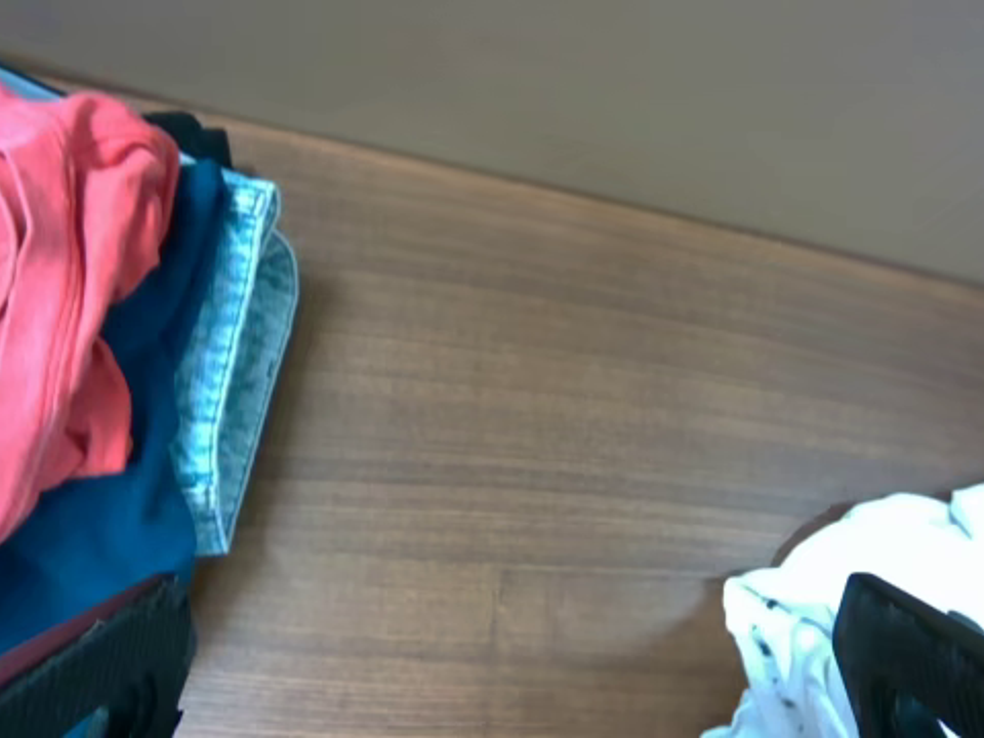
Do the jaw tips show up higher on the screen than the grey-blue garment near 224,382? no
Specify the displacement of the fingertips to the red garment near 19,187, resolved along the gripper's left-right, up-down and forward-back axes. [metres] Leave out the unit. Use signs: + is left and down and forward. (+0.181, -0.027, +0.172)
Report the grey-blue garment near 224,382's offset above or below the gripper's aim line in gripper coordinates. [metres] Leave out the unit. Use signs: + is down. +0.070
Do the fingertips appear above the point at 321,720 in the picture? yes
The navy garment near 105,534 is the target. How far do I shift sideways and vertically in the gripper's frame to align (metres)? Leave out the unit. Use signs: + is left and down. (+0.168, +0.106)
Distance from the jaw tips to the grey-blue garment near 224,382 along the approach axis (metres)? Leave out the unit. 0.206
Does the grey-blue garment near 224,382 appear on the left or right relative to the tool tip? left
